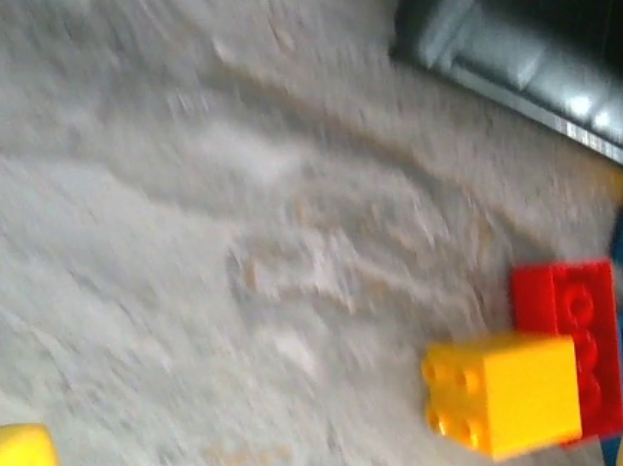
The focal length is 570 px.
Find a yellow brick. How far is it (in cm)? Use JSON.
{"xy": [506, 400], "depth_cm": 17.6}
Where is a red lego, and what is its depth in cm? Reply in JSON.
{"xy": [559, 297], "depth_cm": 20.4}
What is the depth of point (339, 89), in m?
0.192
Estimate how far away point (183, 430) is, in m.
0.164
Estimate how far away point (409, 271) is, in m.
0.199
